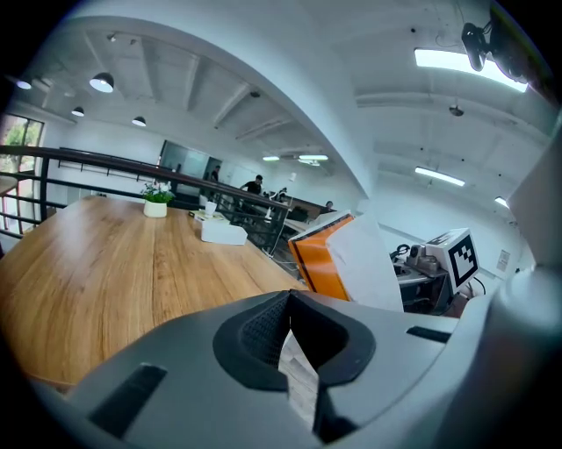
whether pixel column 284, row 177 is farther from the viewer than pixel column 315, row 174
Yep.
Camera-to-pixel column 380, row 143 range? Use metres. No need to be exact.
About 2.9 metres.
If I'm looking through this camera, how far away is pixel column 179, row 135? Use metres. No need to be exact.
It's about 4.6 metres away.
Tell me how far into the scene pixel column 341, row 149 sits, measured from the camera. Use metres. No need to be exact.
Its depth is about 2.2 metres.
Distance of pixel column 266, row 122 from the lens? Use metres. No need to be exact.
It's 4.1 metres away.
Report the point-to-point distance between pixel column 179, row 135 and pixel column 266, row 122. Use metres. No need to be exact.
4.4 metres
